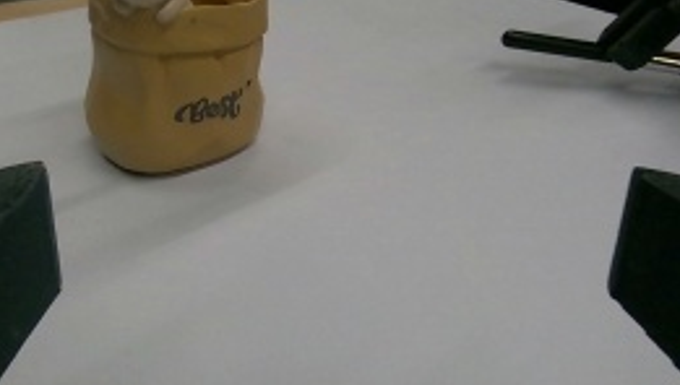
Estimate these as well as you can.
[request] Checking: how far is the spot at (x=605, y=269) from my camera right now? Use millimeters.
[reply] Around 246 millimeters
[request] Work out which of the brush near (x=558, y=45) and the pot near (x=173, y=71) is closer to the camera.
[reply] The pot
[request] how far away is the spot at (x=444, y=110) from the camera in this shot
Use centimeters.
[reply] Around 34.5 centimeters
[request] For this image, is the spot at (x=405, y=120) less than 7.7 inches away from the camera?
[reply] No
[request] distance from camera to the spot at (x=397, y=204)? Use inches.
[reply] Around 10.3 inches
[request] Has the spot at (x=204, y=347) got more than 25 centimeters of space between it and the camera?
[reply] No
